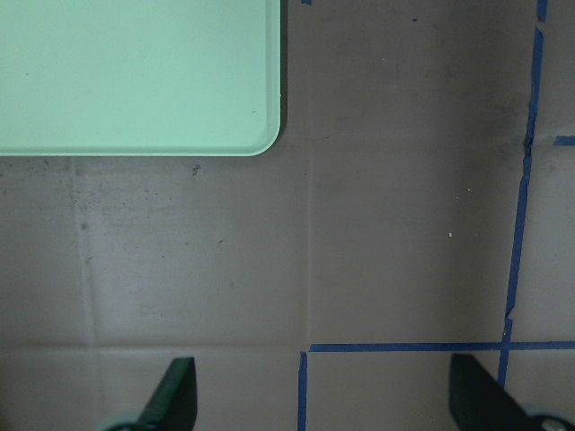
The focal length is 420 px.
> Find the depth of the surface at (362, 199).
44.9 cm
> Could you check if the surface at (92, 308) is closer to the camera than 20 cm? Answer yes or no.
no
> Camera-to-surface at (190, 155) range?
43.5 cm
